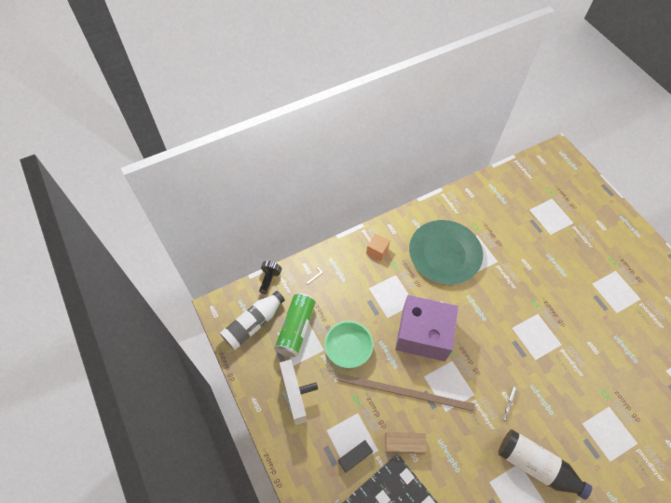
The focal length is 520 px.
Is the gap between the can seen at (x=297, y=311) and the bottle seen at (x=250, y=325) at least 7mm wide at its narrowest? Yep.
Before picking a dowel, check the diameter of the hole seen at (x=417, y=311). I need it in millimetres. 22
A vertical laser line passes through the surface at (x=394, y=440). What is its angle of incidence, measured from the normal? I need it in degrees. 0
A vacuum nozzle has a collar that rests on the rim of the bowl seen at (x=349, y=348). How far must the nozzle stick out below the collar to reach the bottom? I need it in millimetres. 22
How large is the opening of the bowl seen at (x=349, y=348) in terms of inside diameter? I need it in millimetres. 97
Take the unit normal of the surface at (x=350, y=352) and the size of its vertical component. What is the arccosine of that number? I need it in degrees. 0
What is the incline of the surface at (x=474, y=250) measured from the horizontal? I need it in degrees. 18
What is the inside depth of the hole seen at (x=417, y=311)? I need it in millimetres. 37
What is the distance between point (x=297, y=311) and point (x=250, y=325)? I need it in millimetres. 106
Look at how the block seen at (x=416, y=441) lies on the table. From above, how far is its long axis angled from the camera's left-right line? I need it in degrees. 2
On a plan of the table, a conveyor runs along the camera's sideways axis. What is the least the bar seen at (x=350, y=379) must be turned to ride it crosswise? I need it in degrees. 79
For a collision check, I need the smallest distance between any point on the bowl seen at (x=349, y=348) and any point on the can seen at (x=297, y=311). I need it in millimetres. 44
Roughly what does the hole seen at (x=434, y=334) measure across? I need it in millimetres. 24
